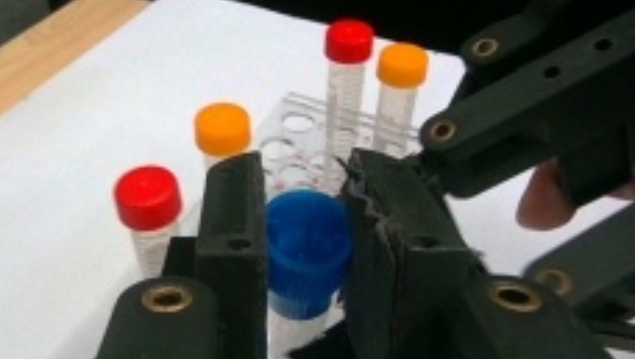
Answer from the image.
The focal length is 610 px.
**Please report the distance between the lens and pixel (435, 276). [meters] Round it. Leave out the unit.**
0.07

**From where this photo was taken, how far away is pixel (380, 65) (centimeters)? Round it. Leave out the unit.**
27

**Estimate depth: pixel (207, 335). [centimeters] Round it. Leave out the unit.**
6

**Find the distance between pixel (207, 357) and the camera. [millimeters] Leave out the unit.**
60

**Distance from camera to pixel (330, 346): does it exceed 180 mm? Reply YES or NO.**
NO

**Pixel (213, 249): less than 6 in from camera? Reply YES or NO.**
YES

